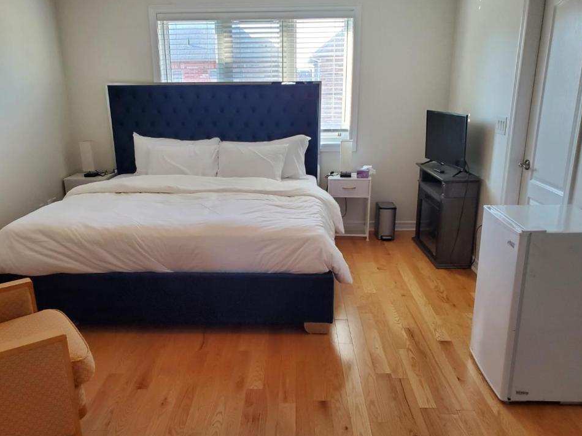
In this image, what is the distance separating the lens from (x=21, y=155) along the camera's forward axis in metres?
3.77

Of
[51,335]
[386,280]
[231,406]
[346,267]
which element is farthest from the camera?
[386,280]

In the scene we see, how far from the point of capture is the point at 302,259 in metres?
2.62

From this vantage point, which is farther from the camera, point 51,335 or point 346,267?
point 346,267

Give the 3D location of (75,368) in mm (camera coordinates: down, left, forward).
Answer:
(594, 850, 1776)

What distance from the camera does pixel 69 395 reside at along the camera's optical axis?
1.70 m

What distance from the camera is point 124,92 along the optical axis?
4.38m

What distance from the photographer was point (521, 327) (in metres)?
2.04

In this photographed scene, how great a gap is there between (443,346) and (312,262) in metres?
0.90

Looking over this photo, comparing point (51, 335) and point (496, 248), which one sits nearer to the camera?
point (51, 335)

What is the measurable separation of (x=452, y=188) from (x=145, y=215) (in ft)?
7.67

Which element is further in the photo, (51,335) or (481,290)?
(481,290)

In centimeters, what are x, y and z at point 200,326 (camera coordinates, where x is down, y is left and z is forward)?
(69, 57, 285)

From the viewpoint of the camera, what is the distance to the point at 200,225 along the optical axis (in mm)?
2672

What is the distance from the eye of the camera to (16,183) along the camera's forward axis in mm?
3702

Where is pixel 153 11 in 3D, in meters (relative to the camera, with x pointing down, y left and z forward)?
(-1.94, 1.30, 4.28)

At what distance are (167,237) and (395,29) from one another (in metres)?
3.02

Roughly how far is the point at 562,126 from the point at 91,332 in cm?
305

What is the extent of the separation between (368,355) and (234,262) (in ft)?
3.03

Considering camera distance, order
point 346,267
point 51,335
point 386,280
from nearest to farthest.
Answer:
point 51,335 → point 346,267 → point 386,280

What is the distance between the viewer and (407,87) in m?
4.41

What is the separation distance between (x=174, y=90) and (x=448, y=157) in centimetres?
260

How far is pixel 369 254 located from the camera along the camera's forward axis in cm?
411
